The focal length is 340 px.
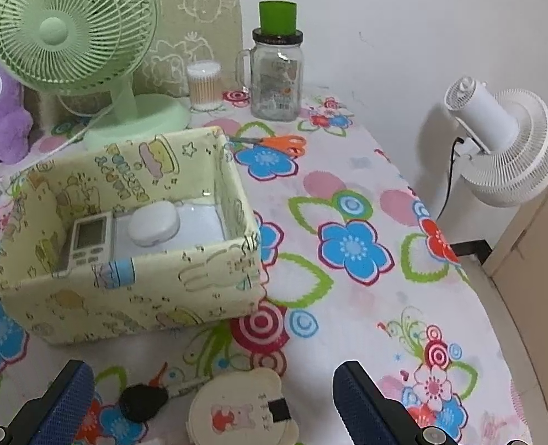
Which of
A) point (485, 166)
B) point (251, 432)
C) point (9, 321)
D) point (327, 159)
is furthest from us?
point (485, 166)

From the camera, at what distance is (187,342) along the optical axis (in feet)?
0.86

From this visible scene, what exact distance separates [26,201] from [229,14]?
1.492 feet

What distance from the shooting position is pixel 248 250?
217 millimetres

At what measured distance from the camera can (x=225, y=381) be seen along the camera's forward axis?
234mm

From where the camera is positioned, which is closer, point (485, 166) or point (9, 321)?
point (9, 321)

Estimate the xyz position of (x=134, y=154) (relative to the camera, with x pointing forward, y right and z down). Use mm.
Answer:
(303, -130, -69)

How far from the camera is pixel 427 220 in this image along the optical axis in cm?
38.9

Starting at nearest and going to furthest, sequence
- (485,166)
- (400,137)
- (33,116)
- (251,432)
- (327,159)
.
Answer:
(251,432) → (327,159) → (33,116) → (485,166) → (400,137)

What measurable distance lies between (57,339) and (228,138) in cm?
35.0

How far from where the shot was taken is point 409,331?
28.3 centimetres

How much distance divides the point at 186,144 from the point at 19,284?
0.20m

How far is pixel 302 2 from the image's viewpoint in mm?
521

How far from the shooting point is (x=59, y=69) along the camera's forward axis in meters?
0.31

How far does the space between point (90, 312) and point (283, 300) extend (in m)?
0.16

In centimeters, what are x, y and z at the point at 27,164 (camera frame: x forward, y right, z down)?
(44.6, -39.3, -11.3)

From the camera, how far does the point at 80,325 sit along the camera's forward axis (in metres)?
0.23

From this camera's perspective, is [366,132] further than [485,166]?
No

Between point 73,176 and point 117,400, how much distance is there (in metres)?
0.22

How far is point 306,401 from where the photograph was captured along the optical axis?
9.23 inches

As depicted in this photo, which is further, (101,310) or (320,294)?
(320,294)

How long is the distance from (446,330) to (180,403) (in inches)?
9.84

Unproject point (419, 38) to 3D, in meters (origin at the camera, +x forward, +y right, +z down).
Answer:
(0.608, 0.325, -0.400)
